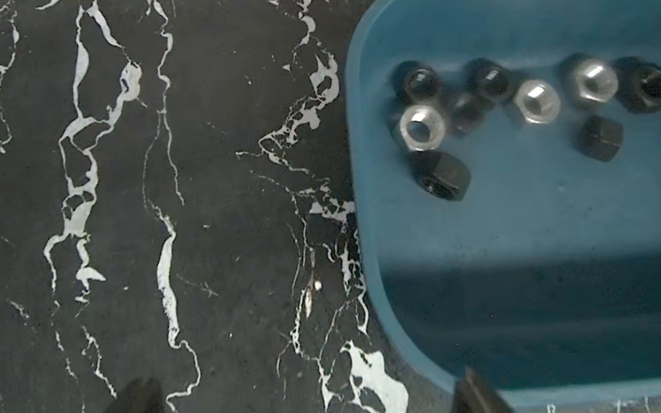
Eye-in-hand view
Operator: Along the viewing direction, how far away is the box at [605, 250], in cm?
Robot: roughly 26.3 cm
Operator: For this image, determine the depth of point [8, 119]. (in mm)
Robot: roughly 242 mm
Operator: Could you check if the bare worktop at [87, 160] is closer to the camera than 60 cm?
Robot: yep
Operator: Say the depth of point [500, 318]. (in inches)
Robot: roughly 9.9 in
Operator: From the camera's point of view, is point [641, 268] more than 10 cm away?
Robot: yep
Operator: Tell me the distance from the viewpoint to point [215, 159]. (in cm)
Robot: roughly 25.1 cm
